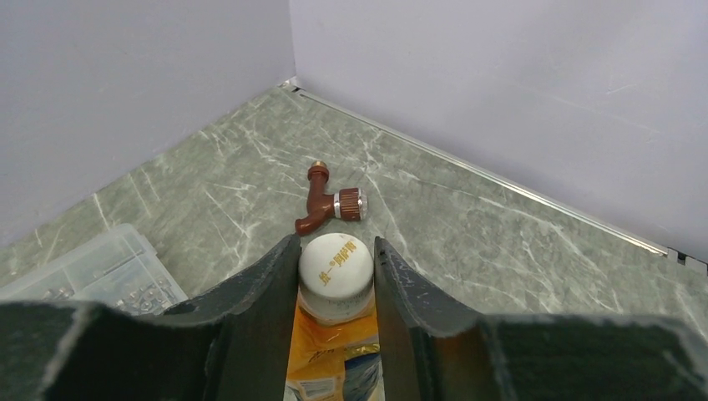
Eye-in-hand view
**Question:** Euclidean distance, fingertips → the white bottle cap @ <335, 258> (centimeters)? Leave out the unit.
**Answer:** 1.1

